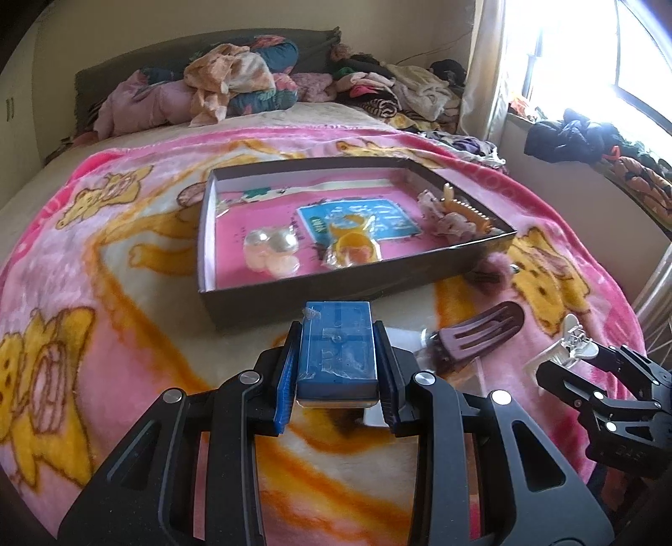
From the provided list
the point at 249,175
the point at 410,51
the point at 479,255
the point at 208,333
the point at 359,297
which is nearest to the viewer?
the point at 208,333

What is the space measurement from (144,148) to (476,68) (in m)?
1.92

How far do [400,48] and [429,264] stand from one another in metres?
2.45

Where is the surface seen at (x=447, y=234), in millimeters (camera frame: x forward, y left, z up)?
(240, -111, 33)

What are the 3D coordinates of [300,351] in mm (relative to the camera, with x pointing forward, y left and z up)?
(93, 13, -32)

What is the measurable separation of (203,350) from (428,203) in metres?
0.25

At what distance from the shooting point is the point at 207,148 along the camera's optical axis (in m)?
0.45

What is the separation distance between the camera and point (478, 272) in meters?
0.22

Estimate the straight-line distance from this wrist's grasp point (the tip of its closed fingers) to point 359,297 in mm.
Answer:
57

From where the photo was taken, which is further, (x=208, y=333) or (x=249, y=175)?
(x=249, y=175)

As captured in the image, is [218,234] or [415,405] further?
[218,234]

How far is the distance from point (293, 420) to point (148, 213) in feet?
0.99

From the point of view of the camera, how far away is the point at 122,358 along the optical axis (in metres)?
0.12

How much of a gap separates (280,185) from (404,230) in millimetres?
175

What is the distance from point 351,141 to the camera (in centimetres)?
54.0

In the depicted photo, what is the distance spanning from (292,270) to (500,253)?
186 mm

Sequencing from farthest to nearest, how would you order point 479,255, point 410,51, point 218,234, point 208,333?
1. point 410,51
2. point 218,234
3. point 479,255
4. point 208,333

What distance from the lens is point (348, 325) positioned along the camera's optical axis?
0.336 feet

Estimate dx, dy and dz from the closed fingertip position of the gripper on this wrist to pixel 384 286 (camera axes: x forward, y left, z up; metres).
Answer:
(0.056, -0.036, 0.021)

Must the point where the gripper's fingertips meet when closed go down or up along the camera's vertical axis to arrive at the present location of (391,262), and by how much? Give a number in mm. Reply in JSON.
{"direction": "up", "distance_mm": 38}

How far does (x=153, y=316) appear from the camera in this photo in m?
0.16

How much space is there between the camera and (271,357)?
0.301ft

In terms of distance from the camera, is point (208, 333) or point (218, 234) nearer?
point (208, 333)

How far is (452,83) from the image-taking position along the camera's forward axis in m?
1.46

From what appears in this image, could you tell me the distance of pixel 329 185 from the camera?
0.34m

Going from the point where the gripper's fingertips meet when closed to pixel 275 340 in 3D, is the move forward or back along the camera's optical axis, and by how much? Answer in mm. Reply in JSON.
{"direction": "forward", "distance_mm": 28}

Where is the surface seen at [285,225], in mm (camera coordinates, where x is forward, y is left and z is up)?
(260, 51, 43)
